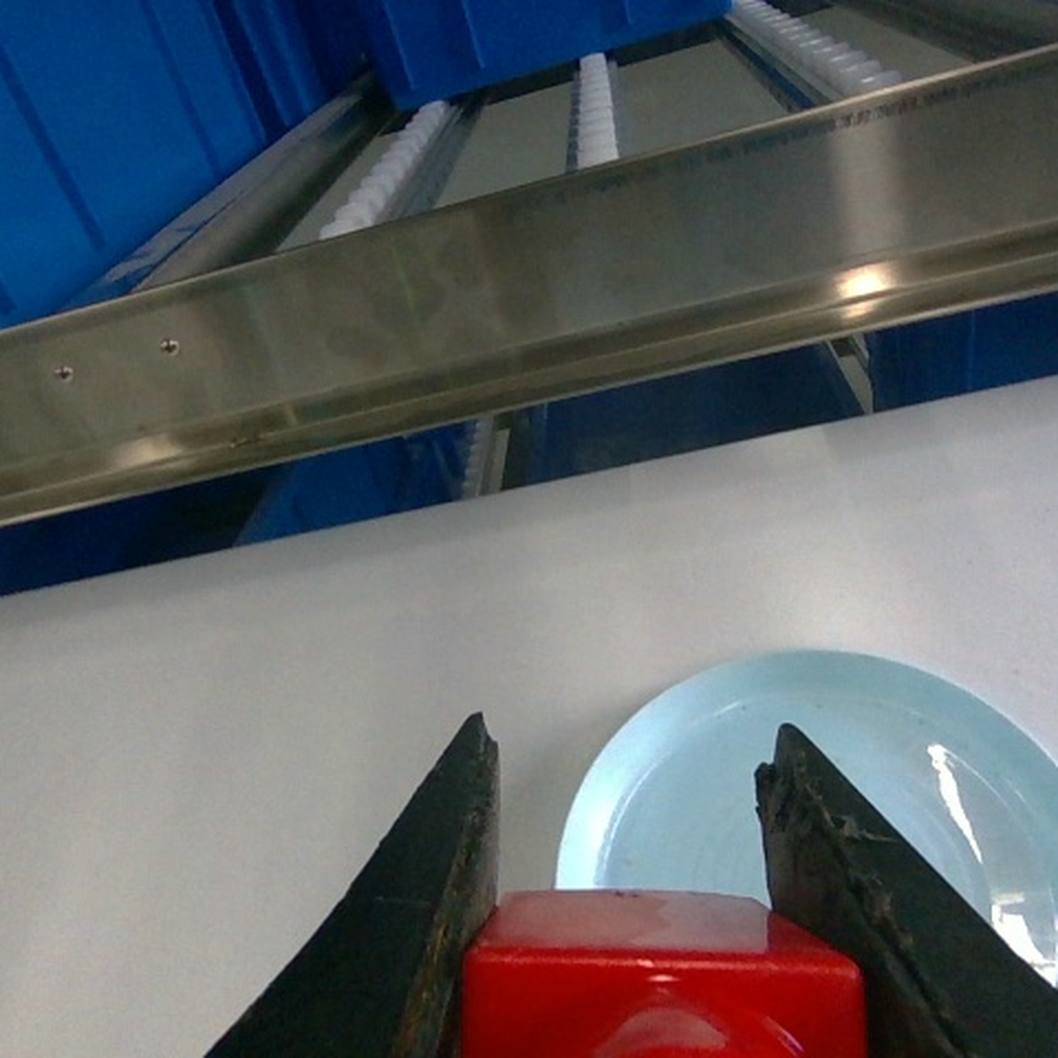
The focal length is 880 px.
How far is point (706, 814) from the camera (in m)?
0.344
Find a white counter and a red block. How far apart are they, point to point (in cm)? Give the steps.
White counter: at (159, 730), depth ≈ 45.4 cm
Red block: at (664, 979), depth ≈ 7.1 cm
Difference across the image ≈ 22.1 cm
Depth difference = 45.4 − 7.1 = 38.3 cm
Distance = √(difference across the image² + depth difference²) = √(22.1² + 38.3²) = 44.2 cm
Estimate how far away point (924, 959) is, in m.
0.065
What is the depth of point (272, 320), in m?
0.400
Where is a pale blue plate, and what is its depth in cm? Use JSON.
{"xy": [911, 761], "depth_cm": 33.6}
